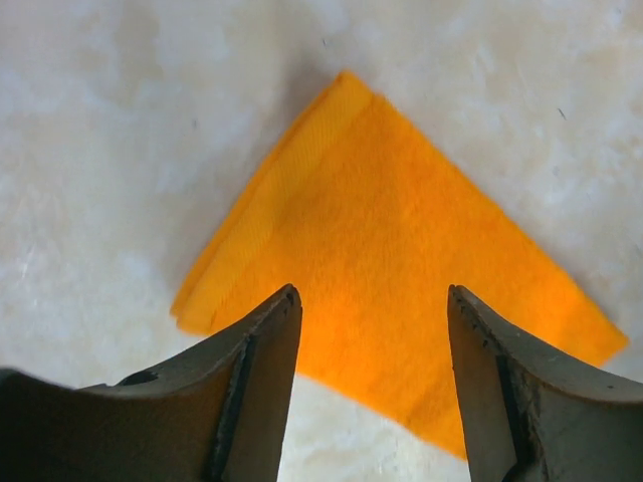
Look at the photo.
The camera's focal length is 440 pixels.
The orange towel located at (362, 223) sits 21 centimeters from the camera.
